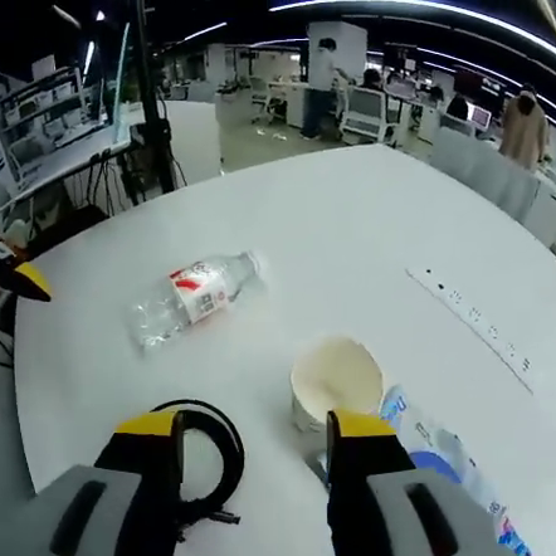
width of the bottle at (198, 289) in scene (cm)	5.8
the bottle at (198, 289) max extent (cm)	16.3
further back: the power strip at (466, 311) or the paper cup at (337, 376)	power strip
